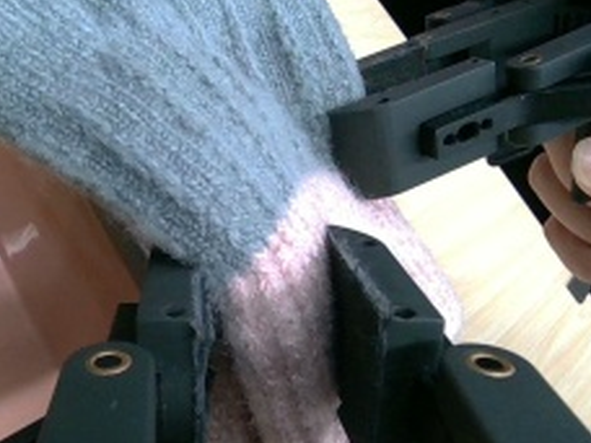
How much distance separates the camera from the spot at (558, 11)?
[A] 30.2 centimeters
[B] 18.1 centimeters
B
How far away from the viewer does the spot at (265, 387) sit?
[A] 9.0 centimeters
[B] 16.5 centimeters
A
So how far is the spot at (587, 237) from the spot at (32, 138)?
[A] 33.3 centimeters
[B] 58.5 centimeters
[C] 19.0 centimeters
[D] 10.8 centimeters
C
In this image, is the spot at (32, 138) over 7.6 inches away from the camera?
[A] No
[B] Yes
A
